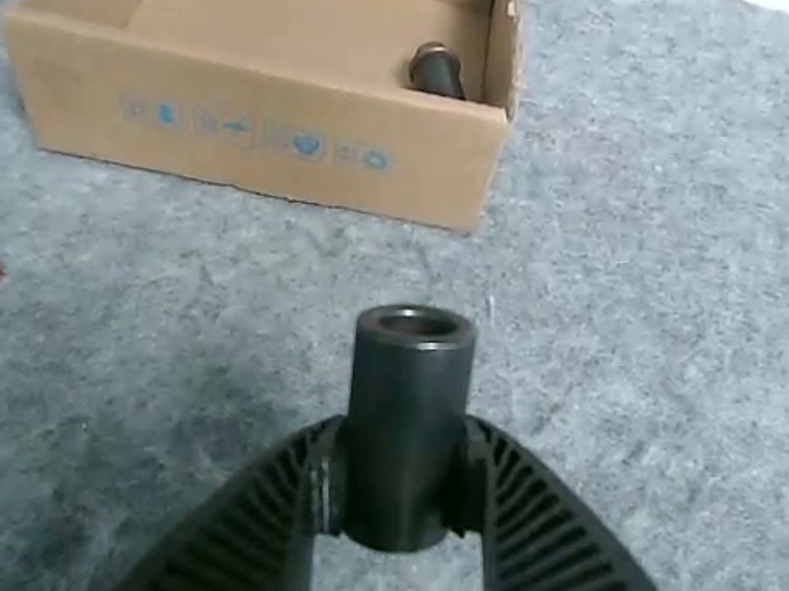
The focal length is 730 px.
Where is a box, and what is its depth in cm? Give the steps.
Pixel: (226, 119)
Endpoints: (13, 68), (520, 68)
Apparent size = 520 - 13 = 507 px
True size: about 15.5 cm
Depth = focal length * true size / apparent size = 730 * 15.5 / 507 = 22.3 cm
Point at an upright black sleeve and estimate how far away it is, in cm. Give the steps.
Pixel: (412, 397)
Endpoints: (390, 550), (419, 304)
Apparent size = sqrt((419 - 390)^2 + (550 - 304)^2) = 248 px
True size: about 4.2 cm
Depth = focal length * true size / apparent size = 730 * 4.2 / 248 = 12.4 cm
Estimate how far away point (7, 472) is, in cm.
18.2
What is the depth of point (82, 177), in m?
0.244
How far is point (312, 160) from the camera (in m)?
0.238
